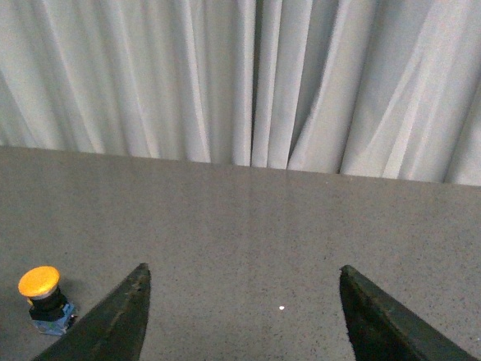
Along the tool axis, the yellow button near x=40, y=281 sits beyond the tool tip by 15.9 cm.
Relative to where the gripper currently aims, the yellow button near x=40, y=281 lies 18.2 cm to the left and 15.7 cm down.
